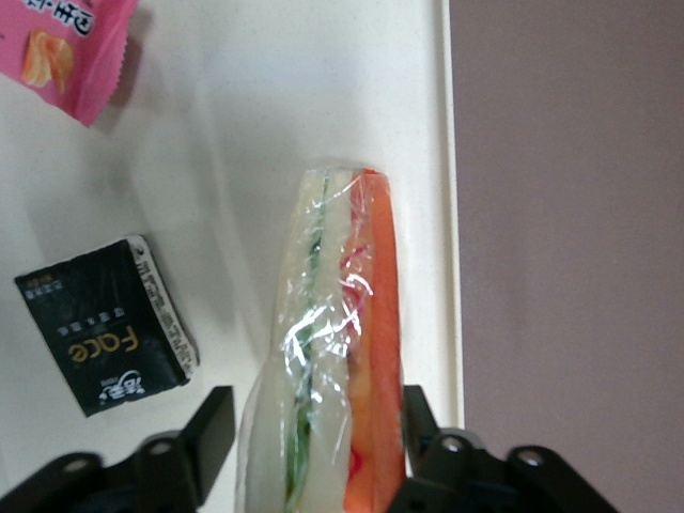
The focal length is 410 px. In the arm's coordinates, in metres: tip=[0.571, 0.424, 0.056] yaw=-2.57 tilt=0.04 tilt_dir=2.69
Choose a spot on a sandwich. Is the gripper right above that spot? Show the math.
Sandwich: pixel (331, 354)
Where the gripper would land: (320, 398)
Gap right in the image ~ 0.006 m
Gap up in the image ~ 0.024 m
Image right, in the arm's axes = (cos(yaw), sin(yaw)) = (cos(-2.57), sin(-2.57)) = (-0.841, -0.541)
Image up, in the arm's axes = (-sin(yaw), cos(yaw)) = (0.541, -0.841)
Move = gap right * image right + gap up * image up = 0.006 * (-0.841, -0.541) + 0.024 * (0.541, -0.841) = (0.008, -0.023) m
Goal = tip + move = (0.571, 0.424) + (0.008, -0.023) = (0.579, 0.401) m
Length of the move = sqrt(0.008**2 + (-0.023)**2) = 0.024 m
Lined up (within 0.02 m)? 0.024 >= 0.02, so no
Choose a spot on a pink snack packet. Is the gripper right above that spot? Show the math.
Pink snack packet: pixel (76, 42)
Where the gripper would land: (320, 398)
Gap right in the image ~ -0.092 m
Gap up in the image ~ 0.136 m
Image right, in the arm's axes = (cos(yaw), sin(yaw)) = (cos(-2.57), sin(-2.57)) = (-0.841, -0.541)
Image up, in the arm's axes = (-sin(yaw), cos(yaw)) = (0.541, -0.841)
Move = gap right * image right + gap up * image up = -0.092 * (-0.841, -0.541) + 0.136 * (0.541, -0.841) = (0.151, -0.065) m
Goal = tip + move = (0.571, 0.424) + (0.151, -0.065) = (0.722, 0.359) m
Length of the move = sqrt(0.151**2 + (-0.065)**2) = 0.164 m
Lined up (within 0.02 m)? 0.164 >= 0.02, so no
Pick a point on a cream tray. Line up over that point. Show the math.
Cream tray: pixel (245, 160)
Where the gripper would land: (320, 398)
Gap right in the image ~ -0.036 m
Gap up in the image ~ 0.092 m
Image right, in the arm's axes = (cos(yaw), sin(yaw)) = (cos(-2.57), sin(-2.57)) = (-0.841, -0.541)
Image up, in the arm's axes = (-sin(yaw), cos(yaw)) = (0.541, -0.841)
Move = gap right * image right + gap up * image up = -0.036 * (-0.841, -0.541) + 0.092 * (0.541, -0.841) = (0.080, -0.058) m
Goal = tip + move = (0.571, 0.424) + (0.080, -0.058) = (0.651, 0.366) m
Length of the move = sqrt(0.080**2 + (-0.058)**2) = 0.099 m
Lined up already (within 0.02 m)? 0.099 >= 0.02, so no
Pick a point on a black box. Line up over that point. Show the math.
Black box: pixel (107, 340)
Where the gripper would land: (320, 398)
Gap right in the image ~ -0.096 m
Gap up in the image ~ 0.014 m
Image right, in the arm's axes = (cos(yaw), sin(yaw)) = (cos(-2.57), sin(-2.57)) = (-0.841, -0.541)
Image up, in the arm's axes = (-sin(yaw), cos(yaw)) = (0.541, -0.841)
Move = gap right * image right + gap up * image up = -0.096 * (-0.841, -0.541) + 0.014 * (0.541, -0.841) = (0.088, 0.040) m
Goal = tip + move = (0.571, 0.424) + (0.088, 0.040) = (0.659, 0.464) m
Length of the move = sqrt(0.088**2 + 0.040**2) = 0.097 m
Lined up already (within 0.02 m)? 0.097 >= 0.02, so no
